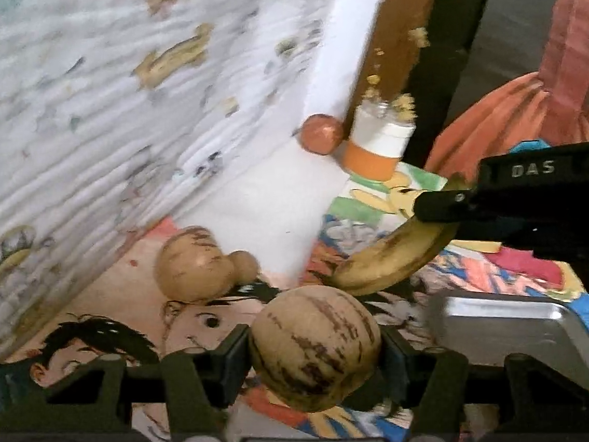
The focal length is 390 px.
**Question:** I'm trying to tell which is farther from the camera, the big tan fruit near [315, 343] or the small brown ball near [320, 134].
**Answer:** The small brown ball, it's more distant.

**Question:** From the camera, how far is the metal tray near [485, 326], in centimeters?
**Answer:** About 32.7 cm from the camera.

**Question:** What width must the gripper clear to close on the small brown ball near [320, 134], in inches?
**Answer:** Just about 2.6 in.

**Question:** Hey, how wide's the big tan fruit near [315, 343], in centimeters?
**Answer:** Approximately 4.3 cm.

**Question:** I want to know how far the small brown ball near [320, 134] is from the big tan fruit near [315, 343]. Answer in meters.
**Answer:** Around 0.470 m.

